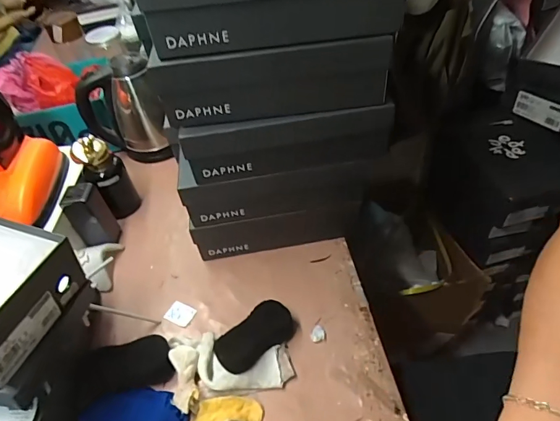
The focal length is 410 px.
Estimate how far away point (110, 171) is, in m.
0.76
